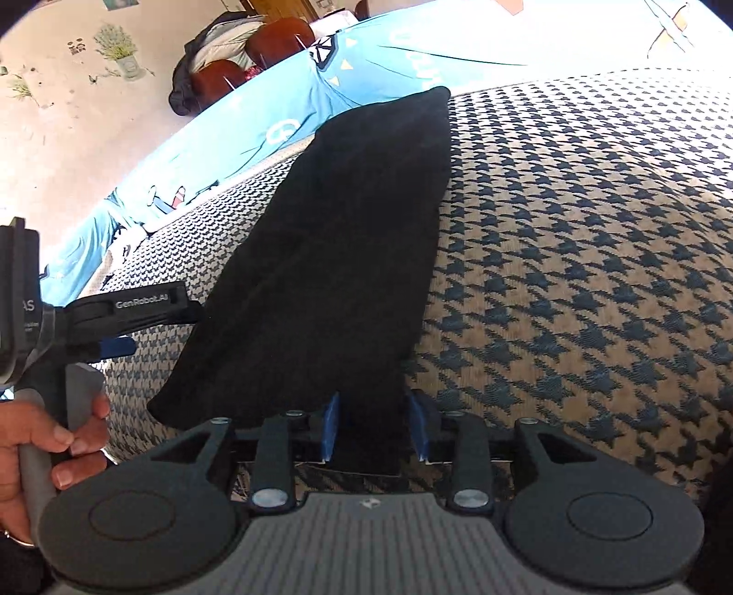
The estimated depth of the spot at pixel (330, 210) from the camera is 286 millimeters.
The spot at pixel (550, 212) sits 204 millimeters from the camera.
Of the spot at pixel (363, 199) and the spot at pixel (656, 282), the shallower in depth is the spot at pixel (656, 282).
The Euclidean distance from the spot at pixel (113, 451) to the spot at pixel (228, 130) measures 601 millimeters.
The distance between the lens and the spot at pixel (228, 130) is 569 millimeters.
